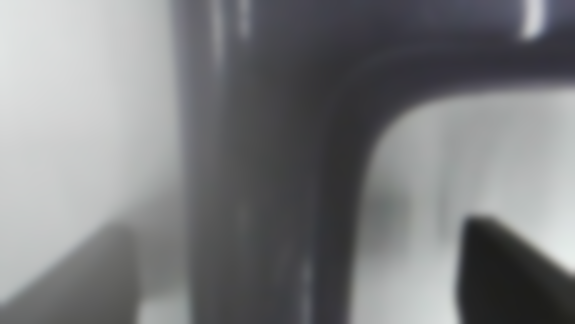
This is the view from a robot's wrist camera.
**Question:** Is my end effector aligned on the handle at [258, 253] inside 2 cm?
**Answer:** yep

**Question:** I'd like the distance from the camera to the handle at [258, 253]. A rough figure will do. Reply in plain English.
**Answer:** 12 cm, roughly.

